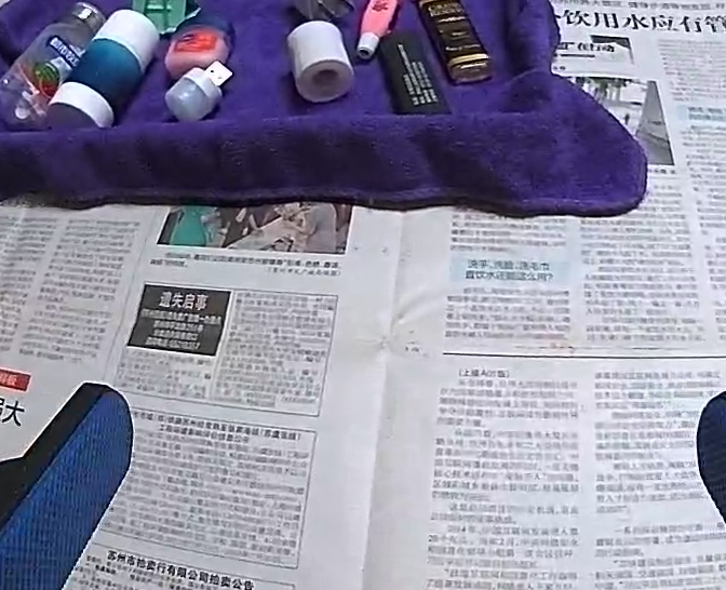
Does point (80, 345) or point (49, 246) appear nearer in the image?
point (80, 345)

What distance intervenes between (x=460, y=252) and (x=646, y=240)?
8.0 centimetres

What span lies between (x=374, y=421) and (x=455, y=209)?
100 mm

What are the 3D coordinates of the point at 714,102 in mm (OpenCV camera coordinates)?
(180, -95, 296)

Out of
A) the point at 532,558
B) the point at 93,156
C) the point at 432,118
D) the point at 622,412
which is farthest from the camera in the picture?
the point at 93,156

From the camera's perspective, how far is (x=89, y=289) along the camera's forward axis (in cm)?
28.5

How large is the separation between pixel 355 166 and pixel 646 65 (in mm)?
171

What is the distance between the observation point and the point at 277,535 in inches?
8.83

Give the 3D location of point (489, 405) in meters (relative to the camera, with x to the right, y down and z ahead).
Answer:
(0.046, 0.041, 0.238)

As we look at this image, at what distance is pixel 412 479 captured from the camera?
0.750ft

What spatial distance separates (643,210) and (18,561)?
0.267 m

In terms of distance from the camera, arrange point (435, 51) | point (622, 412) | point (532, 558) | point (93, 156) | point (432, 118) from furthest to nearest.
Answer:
point (435, 51) > point (93, 156) > point (432, 118) > point (622, 412) > point (532, 558)

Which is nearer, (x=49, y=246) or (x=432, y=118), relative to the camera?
(x=432, y=118)

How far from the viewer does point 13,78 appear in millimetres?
315

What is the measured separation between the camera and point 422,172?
10.76 inches

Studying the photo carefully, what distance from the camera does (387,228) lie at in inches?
11.10

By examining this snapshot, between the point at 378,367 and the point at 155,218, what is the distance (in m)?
0.130

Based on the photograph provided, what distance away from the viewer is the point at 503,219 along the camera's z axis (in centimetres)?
27.7

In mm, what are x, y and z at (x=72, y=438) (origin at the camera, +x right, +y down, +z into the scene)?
(-45, 23, 96)

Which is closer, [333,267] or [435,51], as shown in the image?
[333,267]

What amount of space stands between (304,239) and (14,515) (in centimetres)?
21.4

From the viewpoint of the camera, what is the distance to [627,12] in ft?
1.107

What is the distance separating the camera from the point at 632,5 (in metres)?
0.340
